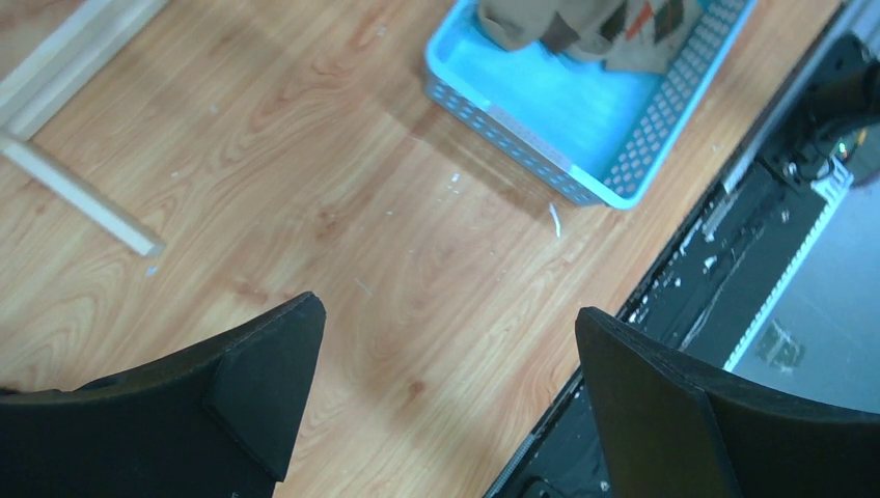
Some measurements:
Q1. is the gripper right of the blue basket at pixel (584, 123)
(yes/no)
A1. No.

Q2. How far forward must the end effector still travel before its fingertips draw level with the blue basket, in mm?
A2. 307 mm.

